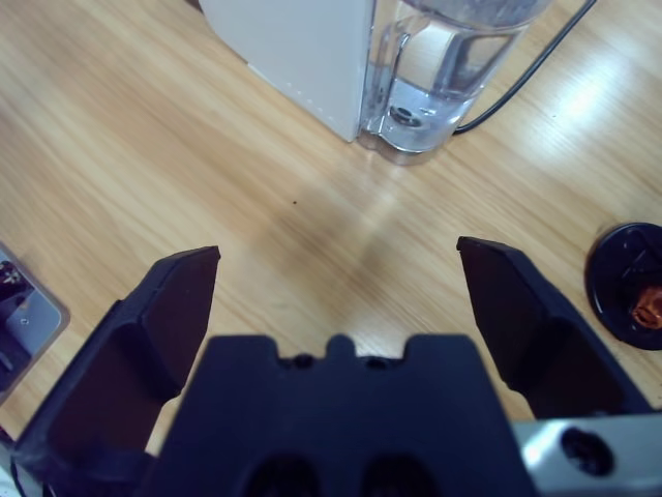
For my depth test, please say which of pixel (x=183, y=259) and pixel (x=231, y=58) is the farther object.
Pixel (x=231, y=58).
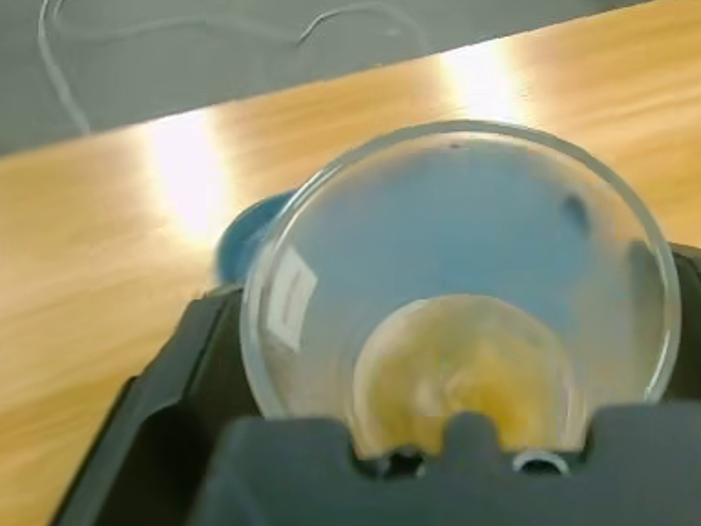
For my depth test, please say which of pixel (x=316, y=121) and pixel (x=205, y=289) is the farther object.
Pixel (x=316, y=121).
